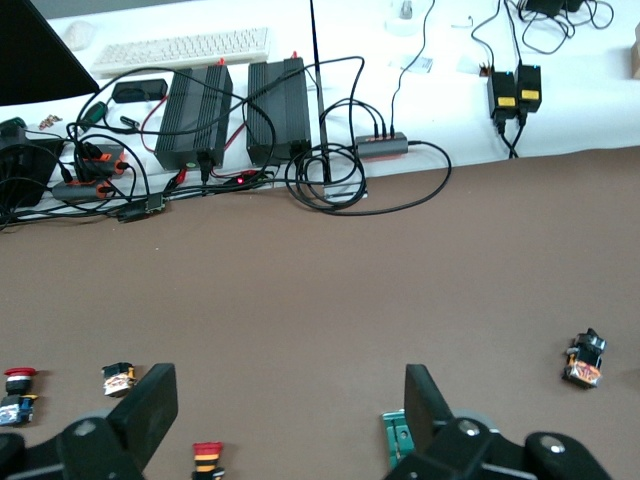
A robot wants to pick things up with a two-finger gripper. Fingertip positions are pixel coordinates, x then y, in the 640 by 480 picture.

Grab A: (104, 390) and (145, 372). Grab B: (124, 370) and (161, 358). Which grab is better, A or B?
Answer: A

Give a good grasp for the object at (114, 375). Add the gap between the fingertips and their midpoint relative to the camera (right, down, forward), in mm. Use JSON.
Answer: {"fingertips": [[114, 406], [131, 356]], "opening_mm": 72, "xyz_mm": [-300, 204, 577]}

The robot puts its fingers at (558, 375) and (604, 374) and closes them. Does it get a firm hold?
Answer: Yes

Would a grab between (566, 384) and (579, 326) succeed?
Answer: Yes

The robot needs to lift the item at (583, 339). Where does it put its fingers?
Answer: [[558, 349], [604, 366]]

